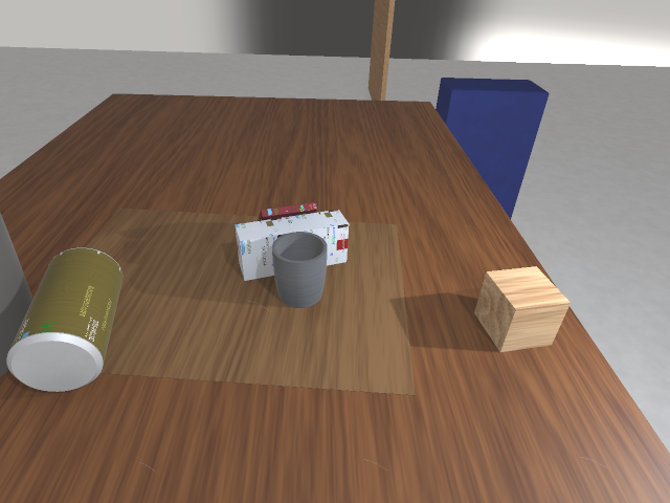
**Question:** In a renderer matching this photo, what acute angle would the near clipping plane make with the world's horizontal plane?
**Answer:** 55°.

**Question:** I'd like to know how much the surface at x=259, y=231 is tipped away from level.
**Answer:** 0°.

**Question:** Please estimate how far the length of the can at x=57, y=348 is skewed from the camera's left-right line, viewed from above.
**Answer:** 76°.

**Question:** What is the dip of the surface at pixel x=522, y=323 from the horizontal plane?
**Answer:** 90°.

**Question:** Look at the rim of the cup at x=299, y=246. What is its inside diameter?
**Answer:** 4.8cm.

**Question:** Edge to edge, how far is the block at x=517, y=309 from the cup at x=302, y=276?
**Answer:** 15.7cm.

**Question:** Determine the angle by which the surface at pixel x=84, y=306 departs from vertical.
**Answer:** 52°.

